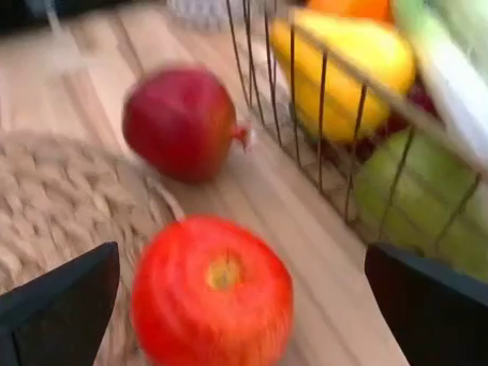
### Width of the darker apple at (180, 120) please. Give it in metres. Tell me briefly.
Around 0.076 metres, I'd say.

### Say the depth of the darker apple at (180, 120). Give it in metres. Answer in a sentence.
The depth is 0.218 metres.

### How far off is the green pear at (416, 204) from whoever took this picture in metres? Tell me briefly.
Looks like 0.180 metres.

